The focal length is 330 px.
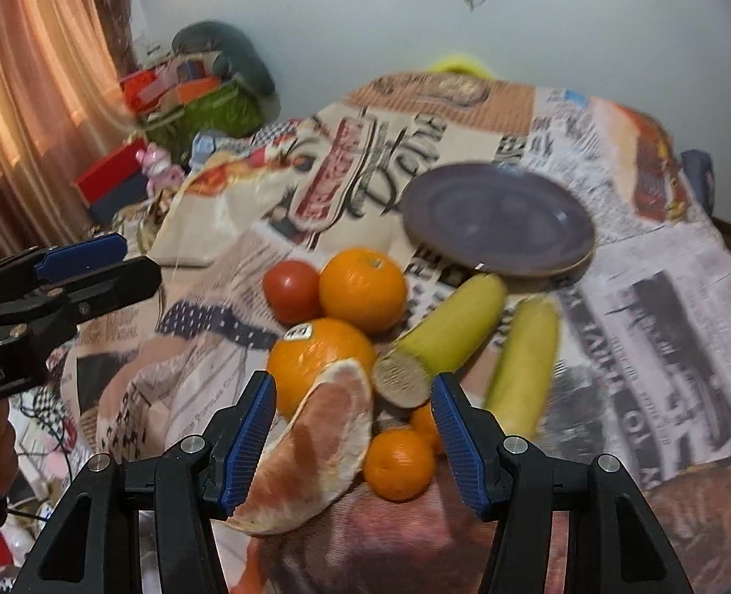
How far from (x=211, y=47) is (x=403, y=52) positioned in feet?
2.856

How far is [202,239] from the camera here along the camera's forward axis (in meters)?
0.362

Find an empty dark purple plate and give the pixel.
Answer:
[497, 221]

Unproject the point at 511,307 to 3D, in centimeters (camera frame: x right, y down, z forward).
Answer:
(10.8, 0.8, 23.3)

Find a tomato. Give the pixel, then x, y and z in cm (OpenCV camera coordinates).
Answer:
(291, 290), at (-5.3, -0.5, 23.8)

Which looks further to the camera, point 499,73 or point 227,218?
point 499,73

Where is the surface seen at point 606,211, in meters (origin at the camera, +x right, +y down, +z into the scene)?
(0.269, -0.094, 0.294)

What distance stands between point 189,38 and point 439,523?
187.4 centimetres

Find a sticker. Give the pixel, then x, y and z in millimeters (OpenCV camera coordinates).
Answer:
(298, 332), at (-38, 20, 185)

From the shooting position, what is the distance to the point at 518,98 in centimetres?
49.4

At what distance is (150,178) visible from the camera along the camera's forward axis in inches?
31.04

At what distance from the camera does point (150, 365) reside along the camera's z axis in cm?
24.9

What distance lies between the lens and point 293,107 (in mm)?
1448

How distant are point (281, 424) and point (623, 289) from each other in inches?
11.58

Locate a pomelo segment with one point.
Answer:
[318,453]

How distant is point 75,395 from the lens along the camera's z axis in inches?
10.29

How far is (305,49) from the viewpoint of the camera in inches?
46.75

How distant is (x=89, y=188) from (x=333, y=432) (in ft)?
3.468

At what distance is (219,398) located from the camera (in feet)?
0.693

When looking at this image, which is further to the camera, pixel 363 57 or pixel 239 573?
pixel 363 57

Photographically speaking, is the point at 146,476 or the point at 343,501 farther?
the point at 343,501
